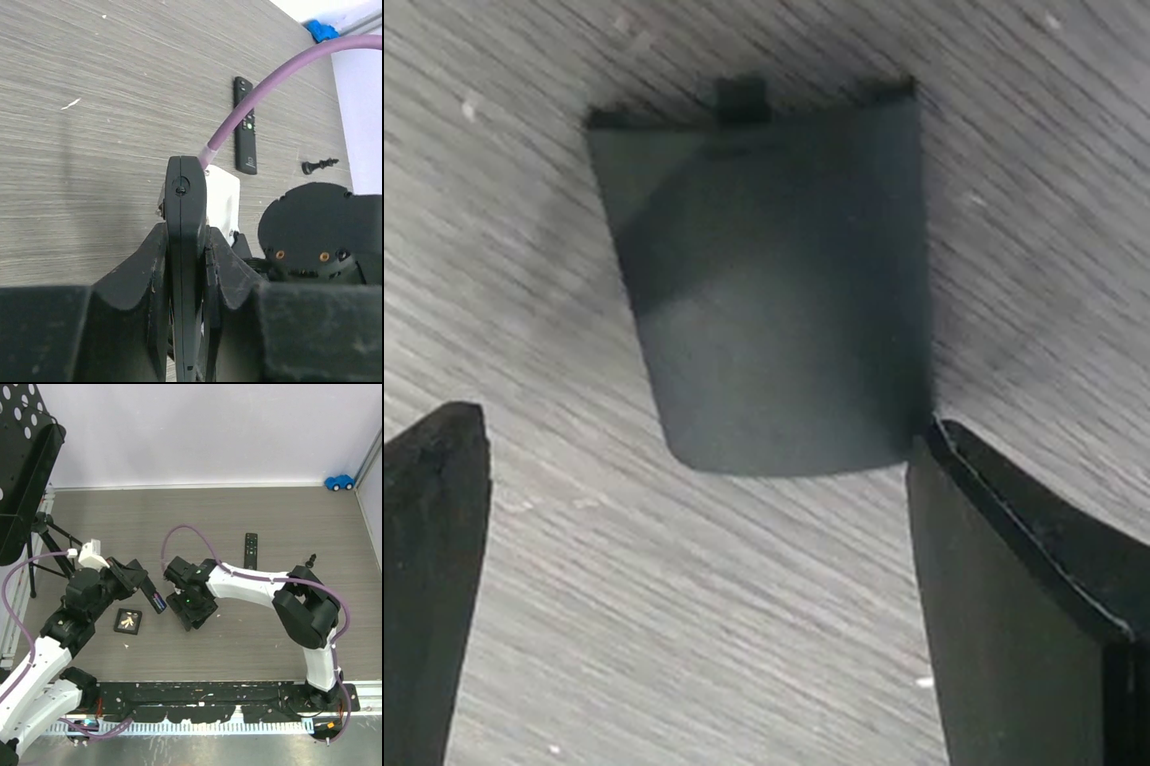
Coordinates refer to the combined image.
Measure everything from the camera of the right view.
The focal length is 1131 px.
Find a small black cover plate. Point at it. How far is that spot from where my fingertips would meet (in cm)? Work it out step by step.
Where the fingertips would meet: at (695, 431), depth ≈ 14.9 cm
Small black cover plate: at (768, 287), depth ≈ 13.9 cm
Ahead = object depth - fingertip depth = 13.9 - 14.9 = -1.0 cm
Right of the fingertips ≈ 0.9 cm
Down from the fingertips ≈ -1.9 cm
Straight-line distance = sqrt(ahead^2 + right^2 + down^2) = sqrt((-1.0)^2 + 0.9^2 + (-1.9)^2) = 2.3 cm
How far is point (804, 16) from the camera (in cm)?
12.4
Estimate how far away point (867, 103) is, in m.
0.129
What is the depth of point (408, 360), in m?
0.163
